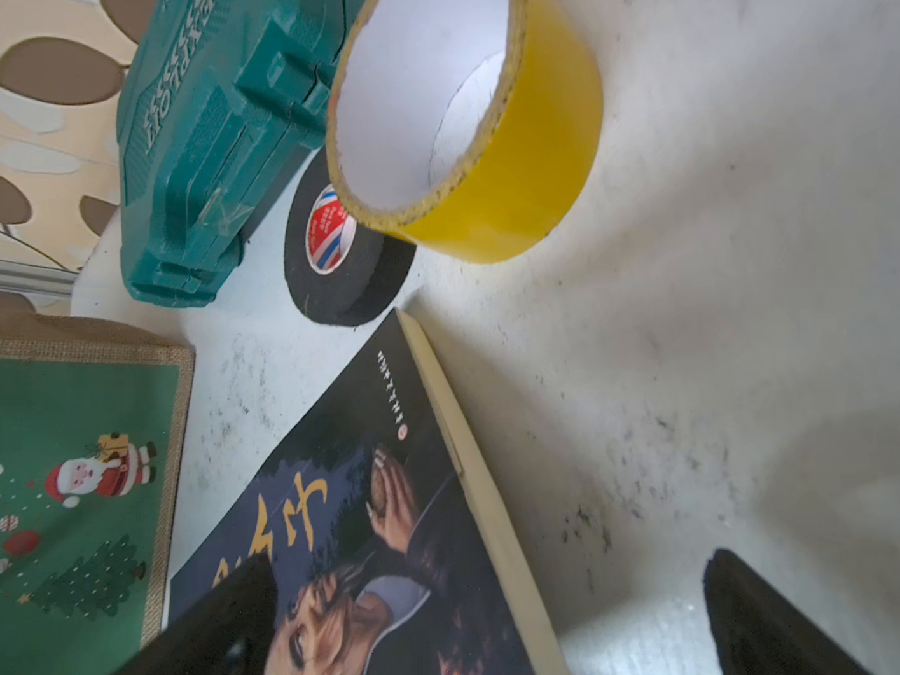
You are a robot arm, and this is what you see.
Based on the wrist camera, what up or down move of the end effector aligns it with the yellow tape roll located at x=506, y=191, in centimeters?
up by 7

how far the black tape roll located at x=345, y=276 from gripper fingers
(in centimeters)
14

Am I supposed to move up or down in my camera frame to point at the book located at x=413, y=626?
down

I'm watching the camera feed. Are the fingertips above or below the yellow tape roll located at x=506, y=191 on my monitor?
below

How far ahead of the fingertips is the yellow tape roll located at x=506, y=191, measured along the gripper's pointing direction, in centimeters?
7

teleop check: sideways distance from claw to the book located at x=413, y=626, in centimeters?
left by 2

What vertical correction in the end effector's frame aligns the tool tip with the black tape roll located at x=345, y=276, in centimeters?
up by 2

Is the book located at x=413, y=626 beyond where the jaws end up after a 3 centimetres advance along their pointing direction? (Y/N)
N

